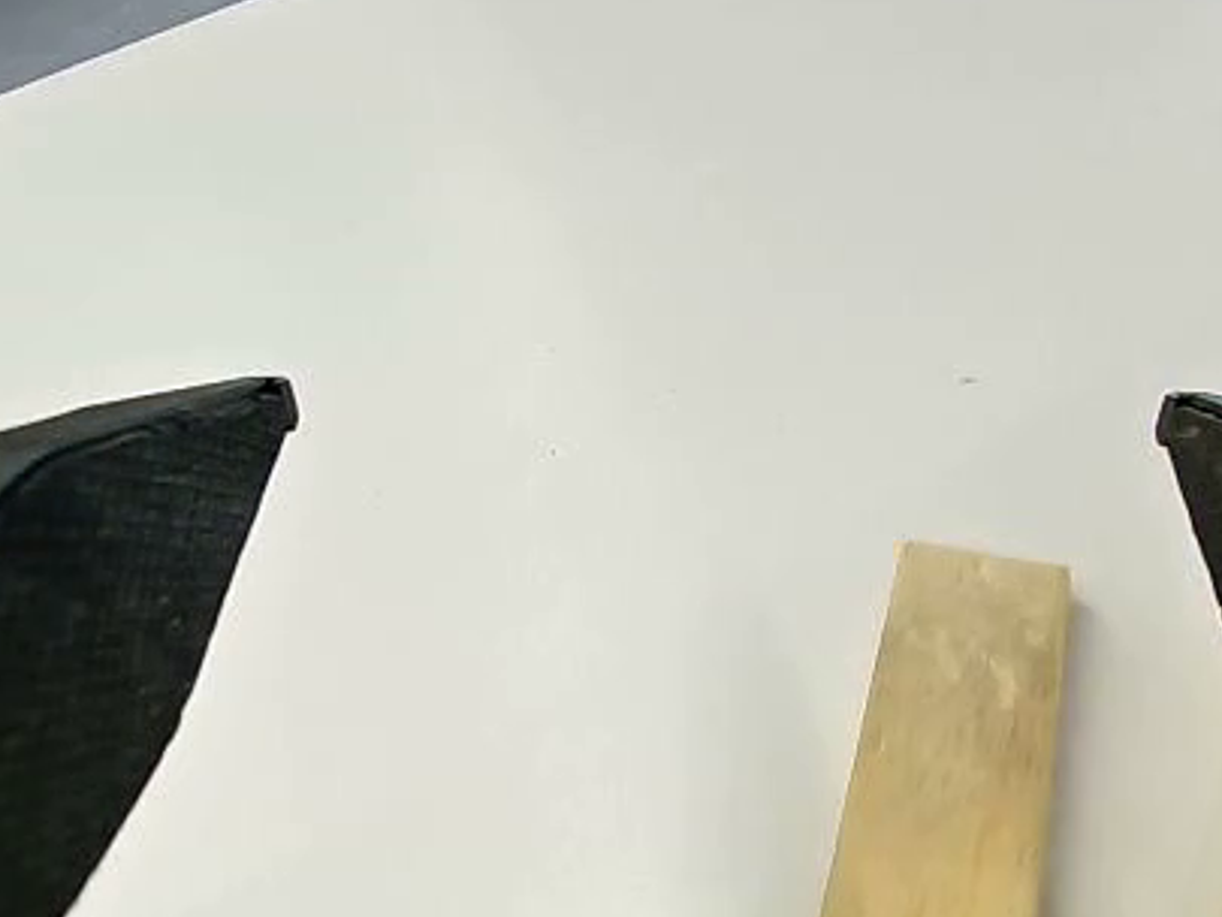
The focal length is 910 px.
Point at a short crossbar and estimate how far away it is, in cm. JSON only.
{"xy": [945, 782], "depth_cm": 12.1}
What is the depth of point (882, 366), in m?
0.182
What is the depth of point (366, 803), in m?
0.151
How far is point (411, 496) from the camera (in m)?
0.192
